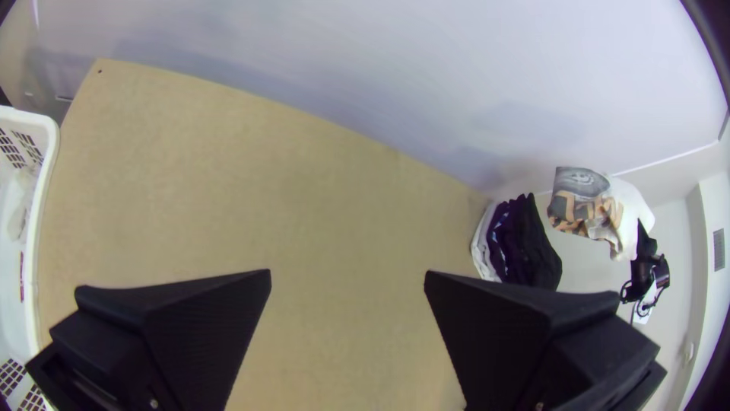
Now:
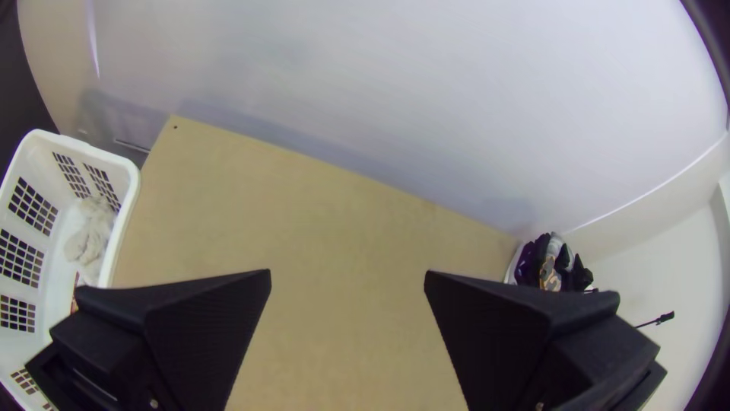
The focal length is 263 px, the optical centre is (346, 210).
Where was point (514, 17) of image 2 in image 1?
out of view
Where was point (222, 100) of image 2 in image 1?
[158, 36]
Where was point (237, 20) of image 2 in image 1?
out of view
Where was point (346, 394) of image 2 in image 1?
[297, 376]
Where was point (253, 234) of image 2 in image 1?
[178, 189]
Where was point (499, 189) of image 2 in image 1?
[472, 142]
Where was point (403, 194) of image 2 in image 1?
[362, 138]
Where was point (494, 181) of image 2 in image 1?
[467, 132]
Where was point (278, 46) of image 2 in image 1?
out of view
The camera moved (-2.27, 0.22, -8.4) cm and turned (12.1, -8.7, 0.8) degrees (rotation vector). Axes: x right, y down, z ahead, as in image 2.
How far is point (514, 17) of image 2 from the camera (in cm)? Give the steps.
Match in image 1: out of view, so can't triangulate
Depth by eye ≈ 28.1 cm
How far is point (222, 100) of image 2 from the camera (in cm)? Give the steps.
Match in image 1: (158, 36)
Lens distortion: too large to triangulate
Depth by eye ≈ 52.5 cm
